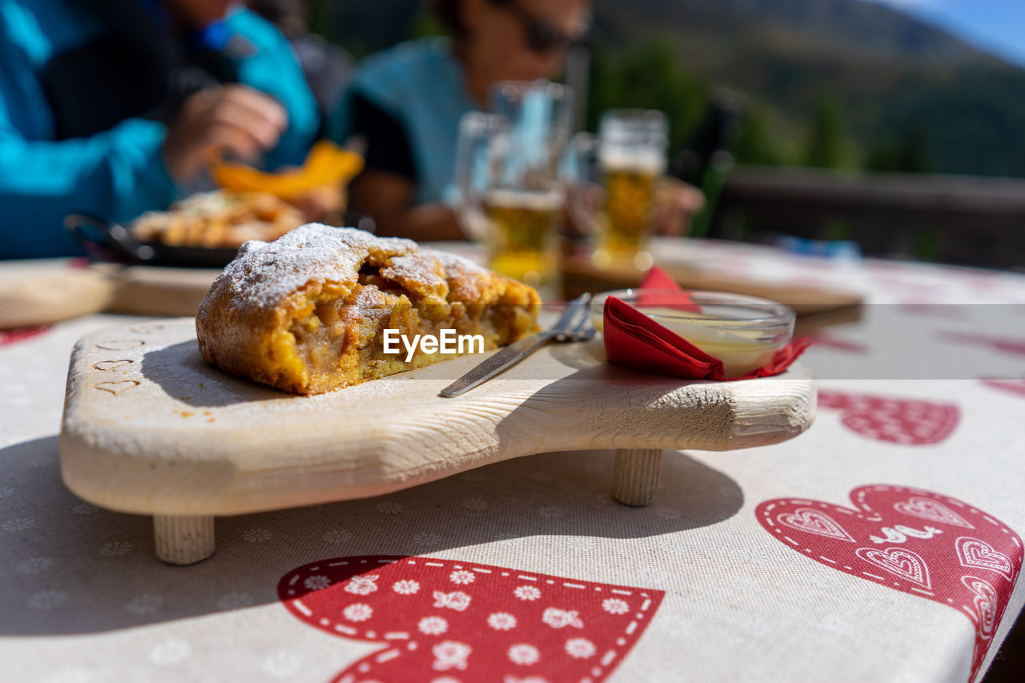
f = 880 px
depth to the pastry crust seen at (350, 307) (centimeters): 35
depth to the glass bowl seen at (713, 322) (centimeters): 36
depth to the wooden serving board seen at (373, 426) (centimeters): 29
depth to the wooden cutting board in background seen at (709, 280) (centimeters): 68
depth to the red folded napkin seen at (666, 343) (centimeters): 35
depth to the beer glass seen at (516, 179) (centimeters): 77
